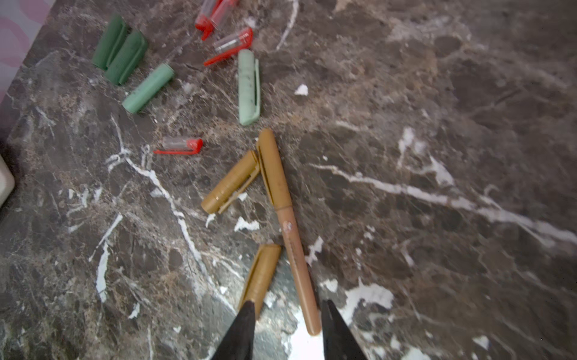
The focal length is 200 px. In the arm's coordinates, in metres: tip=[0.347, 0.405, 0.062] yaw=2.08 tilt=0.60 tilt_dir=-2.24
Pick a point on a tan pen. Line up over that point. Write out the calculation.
Tan pen: at (269, 158)
Going straight down, the gripper lands at: (303, 266)
Offset right in the picture ≈ -0.026 m
Offset up in the picture ≈ 0.071 m
Picture right, in the arm's axes = (cos(yaw), sin(yaw)) = (cos(2.08), sin(2.08)) = (-0.487, 0.873)
Picture up, in the arm's axes = (-sin(yaw), cos(yaw)) = (-0.873, -0.487)
Move = offset right * picture right + offset up * picture up = -0.026 * (-0.487, 0.873) + 0.071 * (-0.873, -0.487) = (-0.049, -0.057) m
Target = tip + move = (0.347, 0.405) + (-0.049, -0.057) = (0.298, 0.348) m
Distance to move = sqrt((-0.049)^2 + (-0.057)^2) = 0.075 m
Lined up to begin with (within 0.02 m)? 0.075 >= 0.02, so no
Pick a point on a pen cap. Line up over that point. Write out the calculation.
Pen cap: at (263, 268)
Going straight down, the gripper lands at: (303, 266)
Offset right in the picture ≈ -0.029 m
Offset up in the picture ≈ -0.003 m
Picture right, in the arm's axes = (cos(yaw), sin(yaw)) = (cos(2.08), sin(2.08)) = (-0.487, 0.873)
Picture up, in the arm's axes = (-sin(yaw), cos(yaw)) = (-0.873, -0.487)
Move = offset right * picture right + offset up * picture up = -0.029 * (-0.487, 0.873) + (-0.003) * (-0.873, -0.487) = (0.017, -0.024) m
Target = tip + move = (0.347, 0.405) + (0.017, -0.024) = (0.364, 0.381) m
Distance to move = sqrt(0.017^2 + (-0.024)^2) = 0.029 m
Lined up to begin with (within 0.02 m)? 0.029 >= 0.02, so no
